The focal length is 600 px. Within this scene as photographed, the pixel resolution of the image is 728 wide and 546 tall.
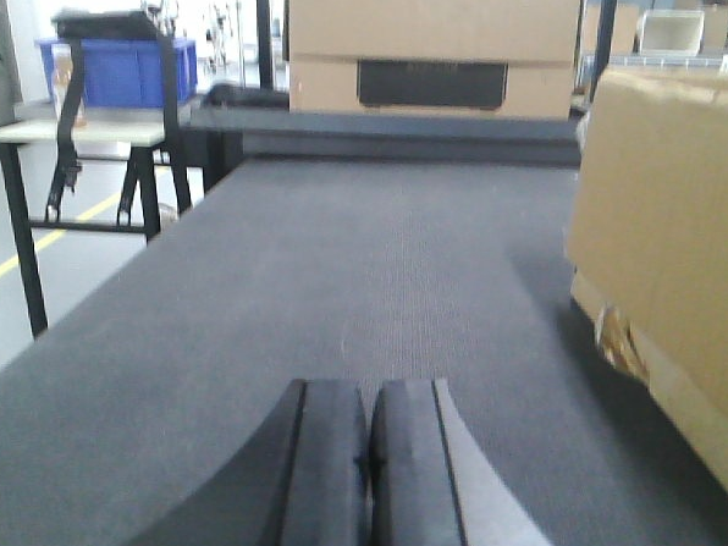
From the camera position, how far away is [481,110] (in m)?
1.104

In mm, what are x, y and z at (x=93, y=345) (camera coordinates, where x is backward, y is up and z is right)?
(-456, -54, -203)

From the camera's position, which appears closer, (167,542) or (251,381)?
(167,542)

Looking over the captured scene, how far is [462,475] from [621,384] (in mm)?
377

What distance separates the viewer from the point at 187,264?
24.25 inches

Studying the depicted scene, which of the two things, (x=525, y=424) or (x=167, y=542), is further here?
(x=525, y=424)

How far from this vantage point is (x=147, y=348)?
0.454 meters

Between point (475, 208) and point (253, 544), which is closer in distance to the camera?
point (253, 544)

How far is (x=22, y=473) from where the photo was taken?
32.7 centimetres

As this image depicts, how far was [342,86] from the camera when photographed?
1081 mm

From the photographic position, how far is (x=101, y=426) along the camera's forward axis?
36.6cm

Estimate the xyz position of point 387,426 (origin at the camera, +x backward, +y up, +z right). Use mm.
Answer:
(-90, -23, 3)

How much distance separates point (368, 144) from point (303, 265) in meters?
0.547

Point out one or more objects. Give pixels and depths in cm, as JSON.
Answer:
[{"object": "carton", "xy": [679, 283], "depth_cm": 34.9}, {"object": "blue bin", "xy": [133, 70], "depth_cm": 165.4}]

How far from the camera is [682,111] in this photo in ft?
1.137

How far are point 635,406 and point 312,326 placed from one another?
24.1 cm

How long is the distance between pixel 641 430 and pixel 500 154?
0.800 meters

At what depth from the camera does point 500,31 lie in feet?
3.466
